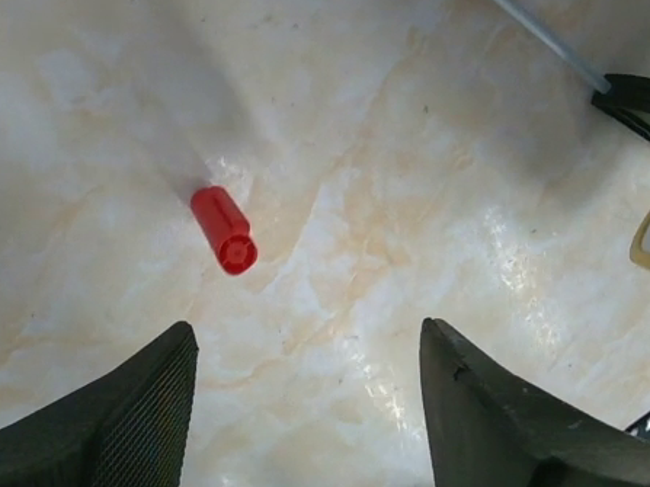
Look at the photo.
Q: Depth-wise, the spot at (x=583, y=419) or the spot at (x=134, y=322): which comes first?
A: The spot at (x=583, y=419) is closest.
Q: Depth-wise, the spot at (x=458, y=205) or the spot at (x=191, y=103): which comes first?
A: The spot at (x=191, y=103) is closest.
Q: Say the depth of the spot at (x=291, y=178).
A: That's 21.7 cm.
